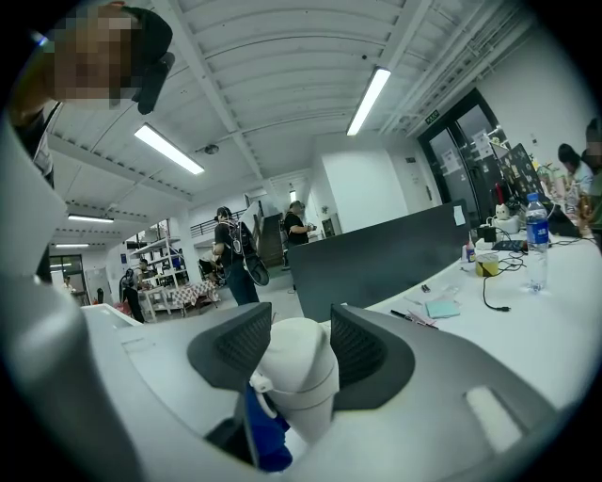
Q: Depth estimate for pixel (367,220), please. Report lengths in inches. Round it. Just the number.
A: 92
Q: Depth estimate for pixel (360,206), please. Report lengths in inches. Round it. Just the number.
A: 93
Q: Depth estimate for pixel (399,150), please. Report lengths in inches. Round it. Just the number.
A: 98
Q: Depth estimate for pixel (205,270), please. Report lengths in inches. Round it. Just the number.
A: 142
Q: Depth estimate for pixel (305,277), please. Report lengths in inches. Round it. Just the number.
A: 15
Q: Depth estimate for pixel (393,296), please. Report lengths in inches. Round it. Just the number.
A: 16
